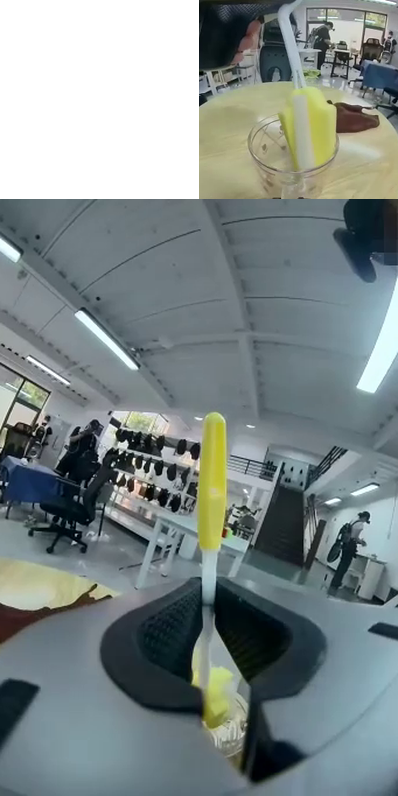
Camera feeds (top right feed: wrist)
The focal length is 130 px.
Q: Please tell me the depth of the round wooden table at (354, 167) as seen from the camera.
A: The camera is 18.1 centimetres from the round wooden table at (354, 167).
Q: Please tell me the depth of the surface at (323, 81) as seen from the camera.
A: The camera is 318.5 centimetres from the surface at (323, 81).
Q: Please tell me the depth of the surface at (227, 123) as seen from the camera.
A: The camera is 28.9 centimetres from the surface at (227, 123).
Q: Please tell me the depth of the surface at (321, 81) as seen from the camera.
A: The camera is 318.6 centimetres from the surface at (321, 81).
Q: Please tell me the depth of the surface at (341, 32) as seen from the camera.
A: The camera is 506.1 centimetres from the surface at (341, 32).
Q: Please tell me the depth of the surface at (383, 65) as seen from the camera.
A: The camera is 204.8 centimetres from the surface at (383, 65).
